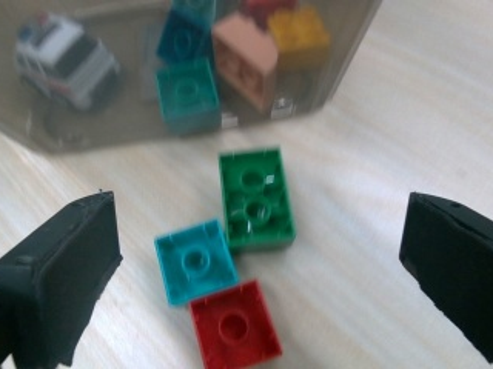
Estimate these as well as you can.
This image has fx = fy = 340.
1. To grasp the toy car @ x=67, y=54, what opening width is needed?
3.9 cm
